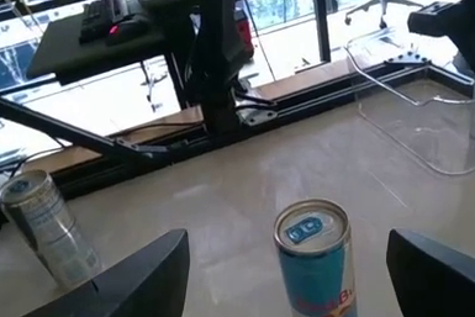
**Question:** Taking x as the pixel column, increasing rightward, which object would argmin over x return: the blue can at [316, 278] or the tilted silver can at [48, 221]?
**Answer:** The tilted silver can

**Question:** Which direction, right or left as seen in the image, should the tilted silver can at [48, 221] be nudged to get it farther from the blue can at [316, 278]?
**Answer:** Left

**Question:** In a depth image where larger numbers mean farther from the camera, which would have the smaller value, the blue can at [316, 278] or the tilted silver can at [48, 221]?
**Answer:** The blue can

